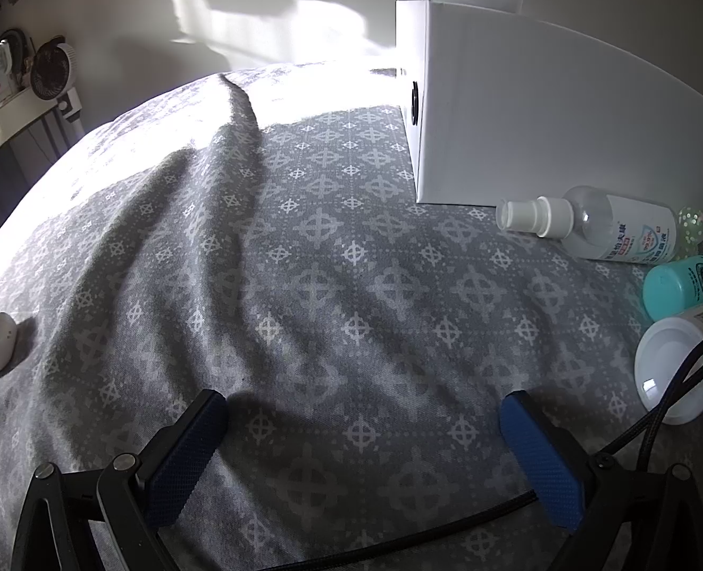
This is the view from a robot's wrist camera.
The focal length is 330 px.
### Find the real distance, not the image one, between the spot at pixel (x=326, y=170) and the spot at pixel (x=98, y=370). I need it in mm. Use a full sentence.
The spot at pixel (x=98, y=370) lies at a distance from the spot at pixel (x=326, y=170) of about 187 mm.

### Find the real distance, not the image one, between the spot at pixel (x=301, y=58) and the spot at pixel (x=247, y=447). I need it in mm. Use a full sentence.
The spot at pixel (x=247, y=447) lies at a distance from the spot at pixel (x=301, y=58) of about 1147 mm.

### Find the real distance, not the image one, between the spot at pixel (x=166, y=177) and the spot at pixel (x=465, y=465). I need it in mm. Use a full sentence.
The spot at pixel (x=465, y=465) lies at a distance from the spot at pixel (x=166, y=177) of about 274 mm.

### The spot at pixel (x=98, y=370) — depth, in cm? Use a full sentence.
Measured from the camera, the spot at pixel (x=98, y=370) is 11.6 cm away.

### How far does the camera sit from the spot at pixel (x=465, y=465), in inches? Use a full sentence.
Relative to the camera, the spot at pixel (x=465, y=465) sits at a depth of 3.7 in.

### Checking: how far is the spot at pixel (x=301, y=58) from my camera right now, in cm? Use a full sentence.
Measured from the camera, the spot at pixel (x=301, y=58) is 89.4 cm away.

